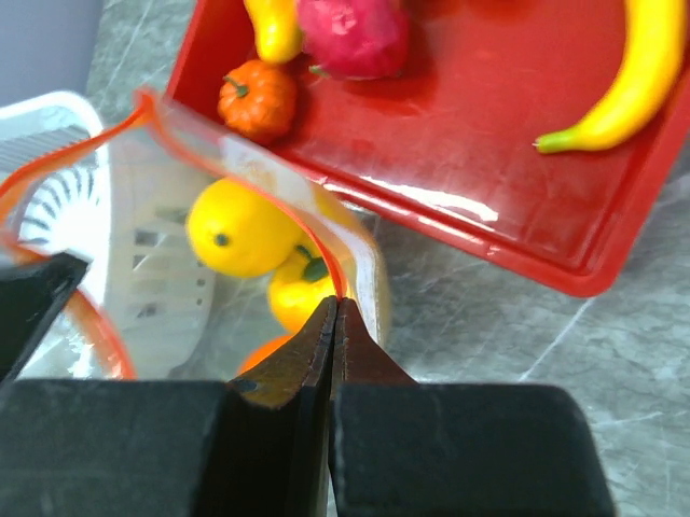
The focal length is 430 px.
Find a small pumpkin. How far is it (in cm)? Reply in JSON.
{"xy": [257, 105], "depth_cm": 41.1}
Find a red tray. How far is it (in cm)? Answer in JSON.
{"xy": [427, 148], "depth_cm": 38.7}
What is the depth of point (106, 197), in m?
0.334
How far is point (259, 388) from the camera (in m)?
0.073
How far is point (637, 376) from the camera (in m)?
0.313
